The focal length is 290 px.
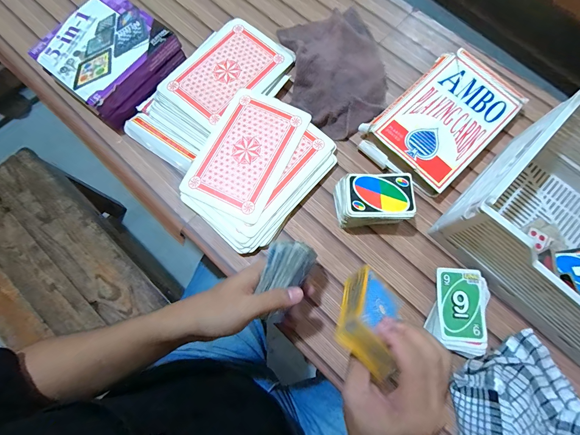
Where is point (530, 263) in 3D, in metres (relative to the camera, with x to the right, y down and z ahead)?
(0.247, 0.047, 0.302)

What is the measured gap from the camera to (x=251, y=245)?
390mm

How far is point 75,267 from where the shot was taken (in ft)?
2.254

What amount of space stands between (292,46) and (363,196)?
282 mm

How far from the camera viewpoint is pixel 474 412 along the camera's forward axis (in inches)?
12.97

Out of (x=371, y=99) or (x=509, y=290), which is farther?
(x=371, y=99)

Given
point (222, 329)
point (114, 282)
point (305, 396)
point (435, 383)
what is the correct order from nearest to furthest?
1. point (435, 383)
2. point (222, 329)
3. point (305, 396)
4. point (114, 282)

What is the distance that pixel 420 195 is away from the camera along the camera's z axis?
42.3 cm

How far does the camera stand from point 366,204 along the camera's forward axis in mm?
375

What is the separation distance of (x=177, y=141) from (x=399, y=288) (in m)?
0.377

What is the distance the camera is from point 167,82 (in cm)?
45.1

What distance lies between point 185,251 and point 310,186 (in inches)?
31.68

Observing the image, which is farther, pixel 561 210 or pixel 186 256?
pixel 186 256

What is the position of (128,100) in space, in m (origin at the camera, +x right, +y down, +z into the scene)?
(-0.237, -0.172, 0.434)

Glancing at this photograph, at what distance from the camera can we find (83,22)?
1.459 ft

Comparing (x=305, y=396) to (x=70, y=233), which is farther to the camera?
(x=70, y=233)

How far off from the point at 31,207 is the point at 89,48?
51.4 centimetres

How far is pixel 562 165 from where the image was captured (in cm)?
41.0

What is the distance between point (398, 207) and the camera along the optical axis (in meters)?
0.373

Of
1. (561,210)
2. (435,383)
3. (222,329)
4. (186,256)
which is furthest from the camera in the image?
(186,256)

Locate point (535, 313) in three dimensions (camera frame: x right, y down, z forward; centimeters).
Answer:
(29.5, 11.5, 35.4)

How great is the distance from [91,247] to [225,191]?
0.489 m

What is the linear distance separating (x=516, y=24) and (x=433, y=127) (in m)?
1.236
